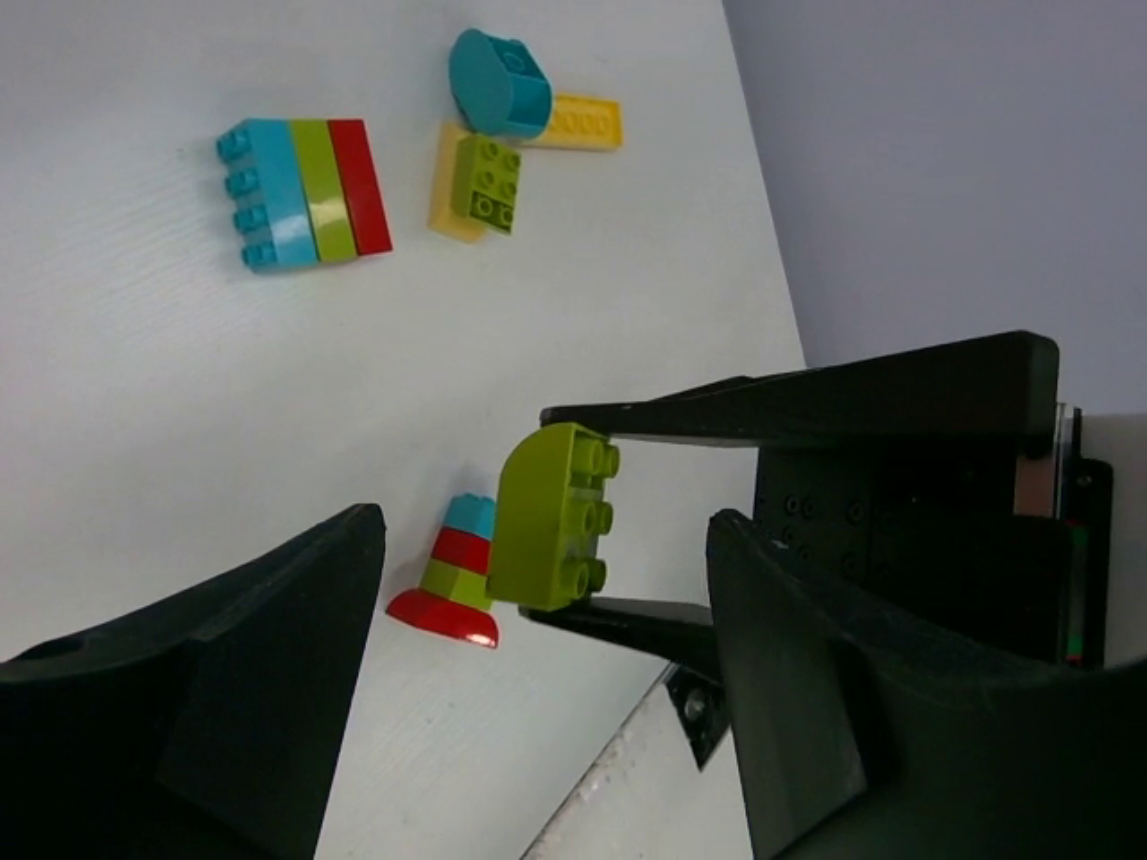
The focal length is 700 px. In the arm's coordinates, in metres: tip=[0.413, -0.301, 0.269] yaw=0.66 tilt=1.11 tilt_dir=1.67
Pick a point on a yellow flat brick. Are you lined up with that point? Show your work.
Yellow flat brick: pixel (583, 122)
Going straight down, the gripper lands at: (165, 469)
Offset right in the picture ~ 0.241 m
Offset up in the picture ~ 0.223 m
Picture right, in the arm's axes = (cos(yaw), sin(yaw)) = (cos(0.66), sin(0.66)) = (0.790, 0.613)
Picture up, in the arm's axes = (-sin(yaw), cos(yaw)) = (-0.613, 0.790)
Move = offset right * picture right + offset up * picture up = 0.241 * (0.790, 0.613) + 0.223 * (-0.613, 0.790) = (0.054, 0.324) m
Goal = tip + move = (0.413, -0.301) + (0.054, 0.324) = (0.467, 0.023) m
Distance to move = sqrt(0.054**2 + 0.324**2) = 0.328 m
Lined up (within 0.02 m)? 0.328 >= 0.02, so no
